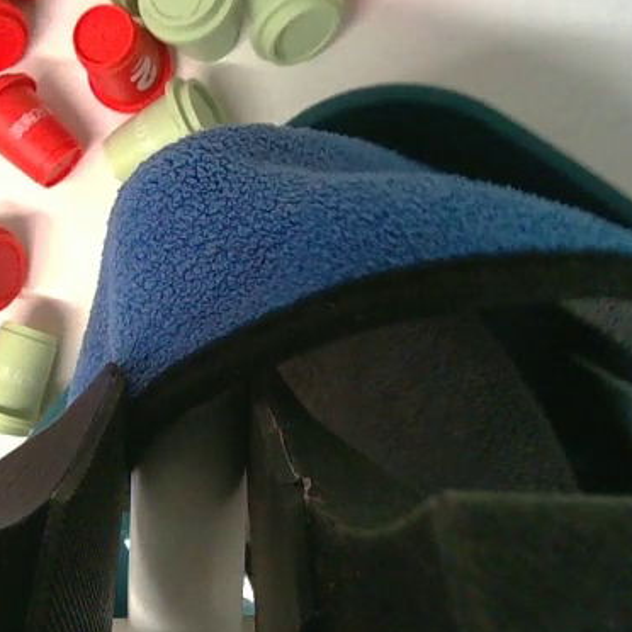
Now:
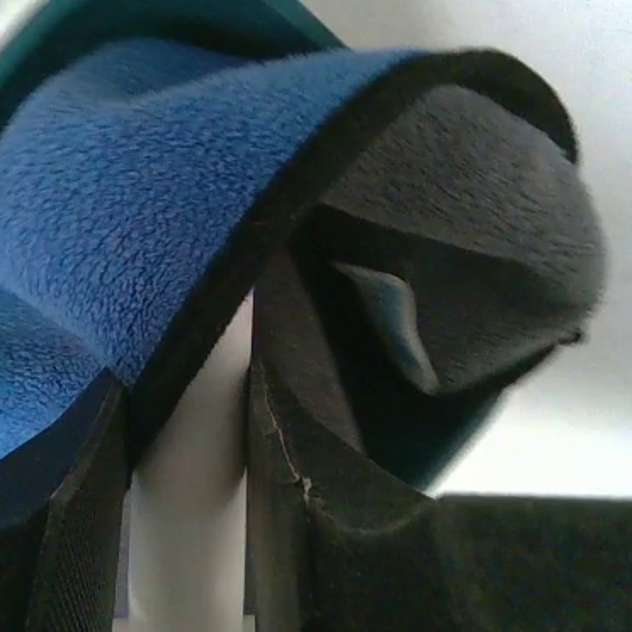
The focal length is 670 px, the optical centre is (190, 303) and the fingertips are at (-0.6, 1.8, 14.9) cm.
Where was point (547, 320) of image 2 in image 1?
out of view
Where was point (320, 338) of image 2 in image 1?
[533, 412]
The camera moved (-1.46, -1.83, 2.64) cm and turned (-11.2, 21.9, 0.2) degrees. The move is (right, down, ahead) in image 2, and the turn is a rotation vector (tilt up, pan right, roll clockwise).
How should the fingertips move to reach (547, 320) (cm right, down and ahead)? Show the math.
In image 1: out of view, so can't triangulate
Depth by eye ≈ 15.9 cm
Right of the camera = (x − centre x) × depth / focal length = (547 − 190) × 15.9 / 670 = 8.5 cm
Down from the camera = (y − centre y) × depth / focal length = (320 − 303) × 15.9 / 670 = 0.4 cm
Offset = (right, down, depth) − fingertips = (8.5, 0.4, 15.9) − (-0.6, 1.8, 14.9) = (9.1, -1.4, 1.0) cm
Between the fingers? no
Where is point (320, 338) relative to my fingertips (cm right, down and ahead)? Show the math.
In image 1: (533, 412)
Lens distortion: small
Corrected for the turn = (533, 412) rotated by (11.2, -21.9, -0.2) degrees = (249, 273)
Shift in x = 249 − 320 = -71 px
Pixels from centre = 249 − 190 = 59 px
Depth = (focal length × move right − pixels from centre × move ahead) / shift = (670 × (-1.46) − 59 × 2.64) / (-71) = (-978.2 − 155.76) / (-71) = -1133.96 / (-71) = 16.0 cm
Right of the camera = (x − centre x) × depth / focal length = (320 − 190) × 16.0 / 670 = 3.1 cm
Down from the camera = (y − centre y) × depth / focal length = (338 − 303) × 16.0 / 670 = 0.8 cm
Offset = (right, down, depth) − fingertips = (3.1, 0.8, 16.0) − (-0.6, 1.8, 14.9) = (3.7, -1.0, 1.1) cm
Between the fingers? maybe
